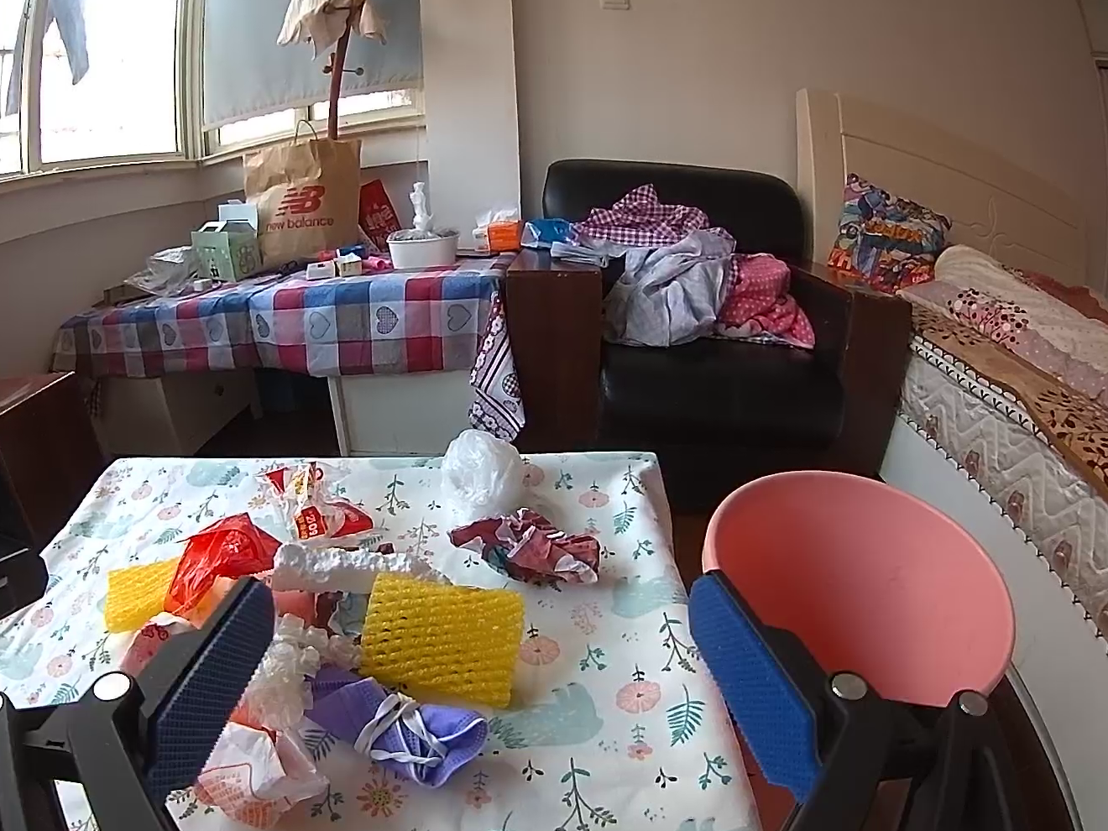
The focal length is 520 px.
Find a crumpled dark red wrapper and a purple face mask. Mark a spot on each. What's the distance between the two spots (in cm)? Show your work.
Crumpled dark red wrapper: pixel (530, 545), depth ≈ 29.8 cm
Purple face mask: pixel (396, 725), depth ≈ 20.1 cm
Difference in the image plane ≈ 9.2 cm
Depth difference = 29.8 - 20.1 = 9.7 cm
Total distance = √(difference in the image plane² + depth difference²) = √(9.2² + 9.7²) = 13.4 cm
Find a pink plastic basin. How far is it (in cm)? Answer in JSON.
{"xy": [858, 591], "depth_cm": 31.7}
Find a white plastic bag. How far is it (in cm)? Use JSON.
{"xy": [480, 469], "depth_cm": 35.3}
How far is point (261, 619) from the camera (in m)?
0.10
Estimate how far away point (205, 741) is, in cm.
6.9
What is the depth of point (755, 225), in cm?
127.0
